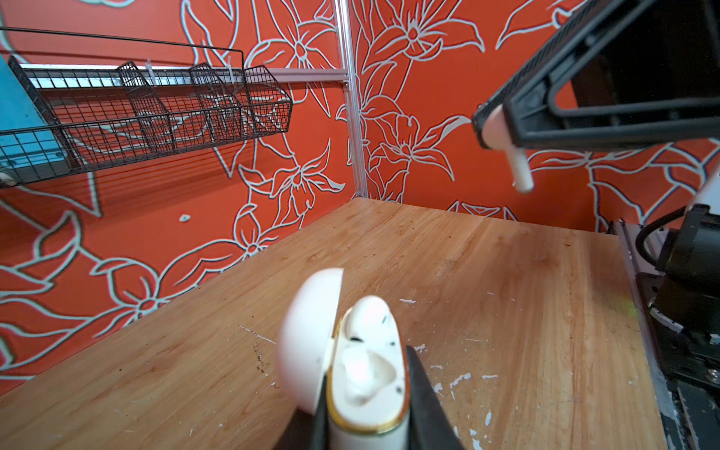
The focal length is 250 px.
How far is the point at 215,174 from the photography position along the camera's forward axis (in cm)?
58.3

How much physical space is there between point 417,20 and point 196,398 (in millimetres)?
874

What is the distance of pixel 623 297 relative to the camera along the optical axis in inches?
15.12

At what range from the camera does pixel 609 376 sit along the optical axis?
0.949 feet

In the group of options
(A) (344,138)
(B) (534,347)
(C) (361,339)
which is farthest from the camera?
(A) (344,138)

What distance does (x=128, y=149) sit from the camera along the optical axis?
45.5 centimetres

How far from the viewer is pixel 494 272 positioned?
0.475 meters

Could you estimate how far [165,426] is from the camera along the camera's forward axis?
0.983ft

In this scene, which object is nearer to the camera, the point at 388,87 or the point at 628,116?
the point at 628,116

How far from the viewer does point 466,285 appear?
1.482 ft

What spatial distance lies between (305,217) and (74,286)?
0.501 m

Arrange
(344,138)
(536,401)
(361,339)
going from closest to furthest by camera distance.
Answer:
(361,339) → (536,401) → (344,138)

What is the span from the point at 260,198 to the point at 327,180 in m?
0.249

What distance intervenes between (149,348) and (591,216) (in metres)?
0.941

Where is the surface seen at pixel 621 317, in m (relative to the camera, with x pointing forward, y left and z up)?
(0.355, -0.359, -0.134)

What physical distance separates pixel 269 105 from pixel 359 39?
0.377m

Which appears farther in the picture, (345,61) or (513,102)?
(345,61)

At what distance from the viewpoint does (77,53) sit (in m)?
0.390

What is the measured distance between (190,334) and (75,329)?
0.689 ft

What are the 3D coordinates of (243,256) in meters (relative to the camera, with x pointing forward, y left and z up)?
(0.665, 0.322, -0.098)

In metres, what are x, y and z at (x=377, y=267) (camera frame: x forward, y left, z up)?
(0.534, -0.024, -0.102)

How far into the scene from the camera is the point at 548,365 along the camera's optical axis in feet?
1.016

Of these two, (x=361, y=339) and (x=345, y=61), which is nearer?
(x=361, y=339)
